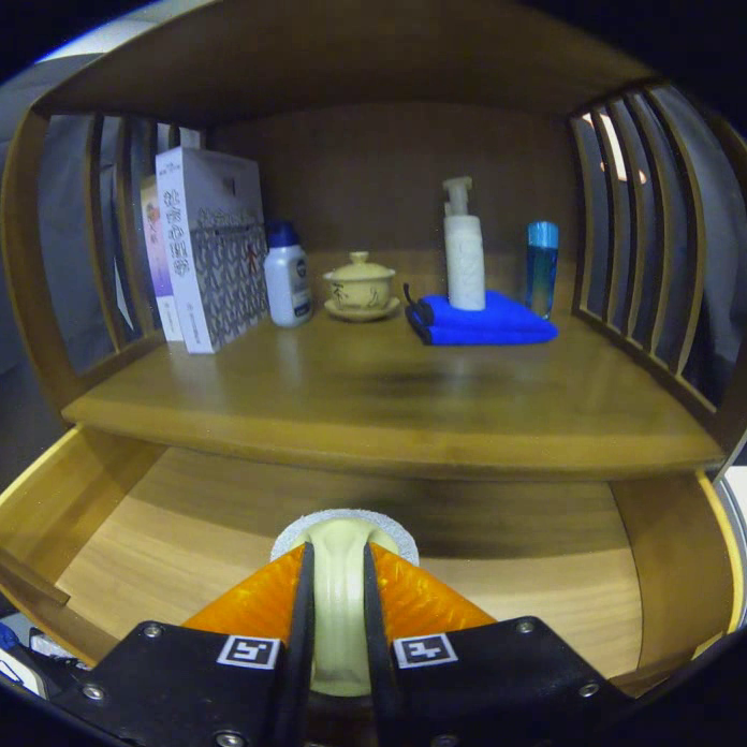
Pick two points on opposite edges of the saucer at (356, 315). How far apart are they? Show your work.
True size ≈ 7.5 cm
Edges: (327, 310), (395, 309)
Size in pixels = √((395 - 327)² + (310 - 309)²) = 68 px
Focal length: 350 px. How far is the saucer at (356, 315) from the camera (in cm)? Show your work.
Depth = focal length · true size / size in pixels = 350 · 7.5 / 68 = 38.6 cm
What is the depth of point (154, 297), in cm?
35.4
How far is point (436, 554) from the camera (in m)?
0.229
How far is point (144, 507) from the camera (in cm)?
29.5
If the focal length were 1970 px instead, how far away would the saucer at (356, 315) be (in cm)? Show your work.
Depth = focal length · true size / size in pixels = 1970 · 7.5 / 68 = 217.3 cm
